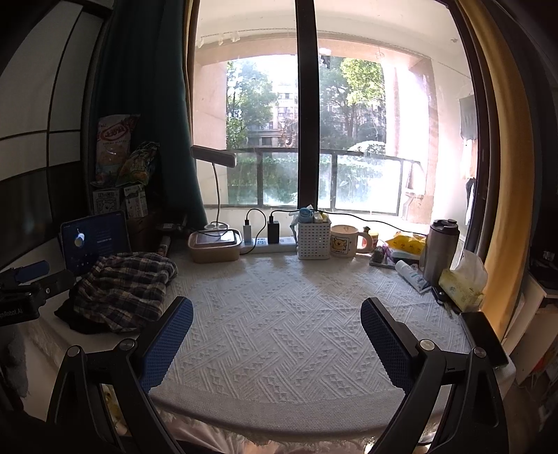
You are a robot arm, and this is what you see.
I'm wondering how far the white basket at (314, 240) is from the brown lunch box at (214, 247). Use meters. Just the number. Answer: 0.288
Taking depth into account, what's the distance between the grey bottle at (441, 250) and the white bumpy cloth at (279, 331), in meters? Just the number. Answer: 0.418
What's the depth of point (125, 335) in this frame, in meters? Just the number. Answer: 0.307
So which is further, point (437, 144) or the white bumpy cloth at (279, 331)? Answer: point (437, 144)
what's the real distance the bear mug at (345, 240) to point (388, 171)
Use meters. Just the number. Answer: 0.413
Estimate depth: the grey bottle at (441, 250). Use meters. Just the number. Answer: 0.406
Distance of the white basket at (314, 240) from the lens, in meters? Just the number. Answer: 0.620
